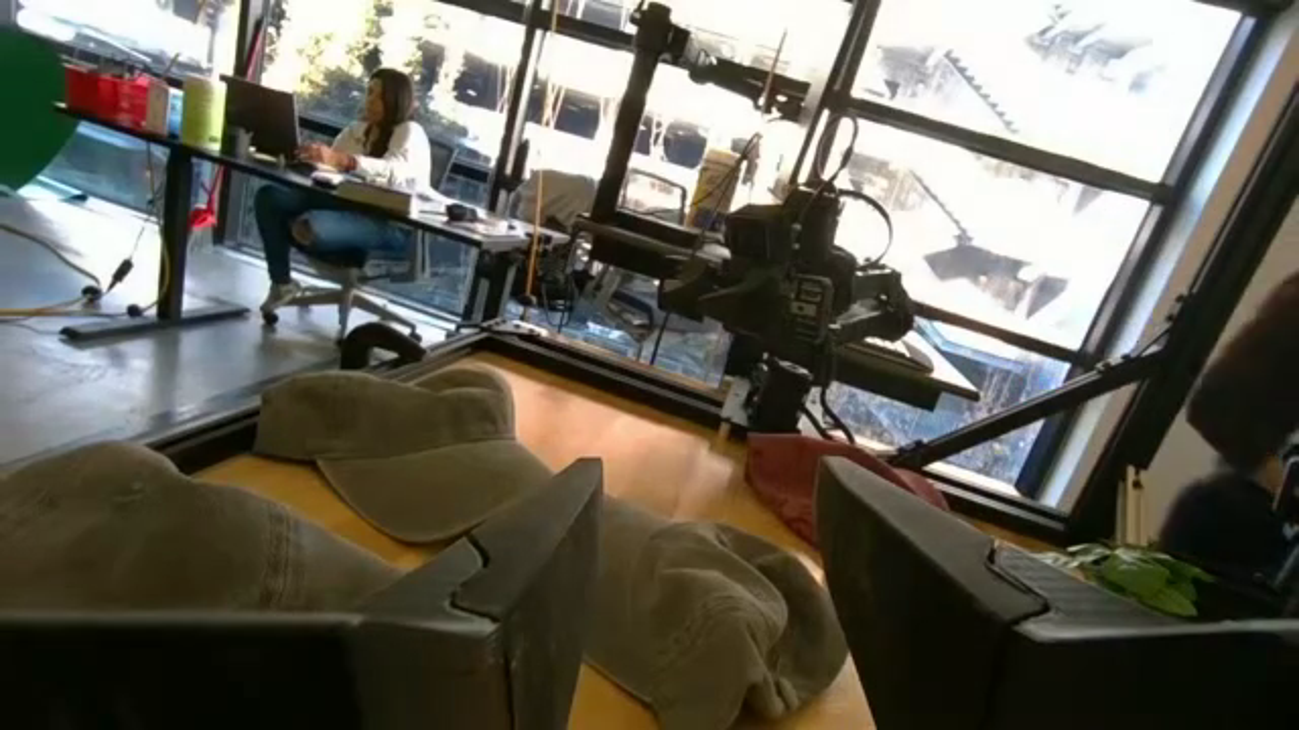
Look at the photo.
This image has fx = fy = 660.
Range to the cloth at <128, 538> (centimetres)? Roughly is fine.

Roughly 20 centimetres.

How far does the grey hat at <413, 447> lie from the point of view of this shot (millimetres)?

It's 459 millimetres away.

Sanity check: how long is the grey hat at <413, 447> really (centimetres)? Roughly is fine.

It's about 17 centimetres long.

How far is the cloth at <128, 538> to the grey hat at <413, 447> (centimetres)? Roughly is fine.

Roughly 26 centimetres.

